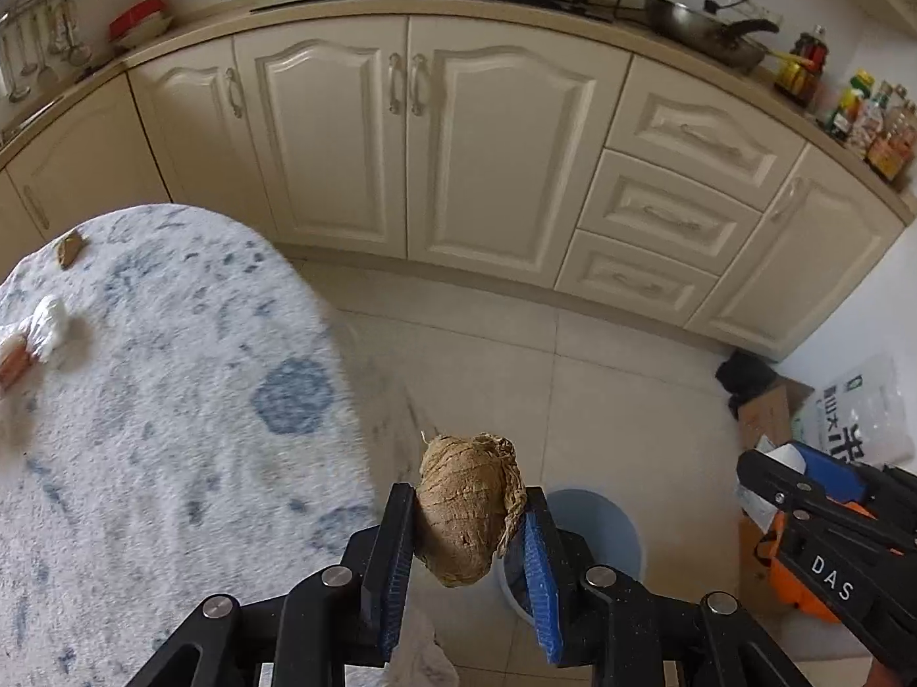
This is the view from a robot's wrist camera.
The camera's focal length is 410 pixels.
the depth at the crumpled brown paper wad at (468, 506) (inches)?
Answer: About 4.2 in.
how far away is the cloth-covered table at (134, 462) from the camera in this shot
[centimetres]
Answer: About 16.6 cm.
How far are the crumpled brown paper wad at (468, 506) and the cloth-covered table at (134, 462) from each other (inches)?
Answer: About 7.4 in.
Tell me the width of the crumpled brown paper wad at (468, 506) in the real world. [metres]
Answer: About 0.029 m.
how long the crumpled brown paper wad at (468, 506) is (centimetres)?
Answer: About 4.3 cm.
